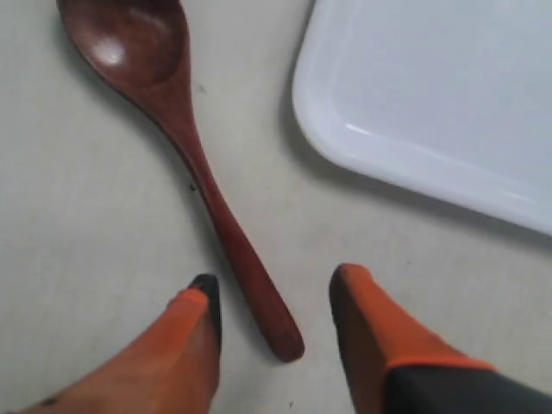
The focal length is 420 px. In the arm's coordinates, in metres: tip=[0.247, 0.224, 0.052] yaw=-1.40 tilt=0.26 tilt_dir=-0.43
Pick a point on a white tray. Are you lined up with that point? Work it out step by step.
White tray: at (424, 95)
Spot straight below the gripper: (256, 252)
Gap right in the picture ~ 0.073 m
Gap up in the picture ~ 0.066 m
Picture right, in the arm's axes = (cos(yaw), sin(yaw)) = (cos(-1.40), sin(-1.40)) = (0.170, -0.985)
Picture up, in the arm's axes = (-sin(yaw), cos(yaw)) = (0.985, 0.170)
Move = gap right * picture right + gap up * picture up = 0.073 * (0.170, -0.985) + 0.066 * (0.985, 0.170) = (0.077, -0.061) m
New position = tip + move = (0.247, 0.224) + (0.077, -0.061) = (0.324, 0.163) m
Distance to move = sqrt(0.077**2 + (-0.061)**2) = 0.098 m
Lined up (within 0.02 m)? 0.098 >= 0.02, so no
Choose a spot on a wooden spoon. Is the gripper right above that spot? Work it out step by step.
Wooden spoon: at (134, 40)
Spot straight below the gripper: (256, 252)
Gap right in the picture ~ -0.046 m
Gap up in the picture ~ 0.081 m
Picture right, in the arm's axes = (cos(yaw), sin(yaw)) = (cos(-1.40), sin(-1.40)) = (0.170, -0.985)
Picture up, in the arm's axes = (-sin(yaw), cos(yaw)) = (0.985, 0.170)
Move = gap right * picture right + gap up * picture up = -0.046 * (0.170, -0.985) + 0.081 * (0.985, 0.170) = (0.072, 0.059) m
New position = tip + move = (0.247, 0.224) + (0.072, 0.059) = (0.319, 0.283) m
Distance to move = sqrt(0.072**2 + 0.059**2) = 0.093 m
Lined up (within 0.02 m)? 0.093 >= 0.02, so no
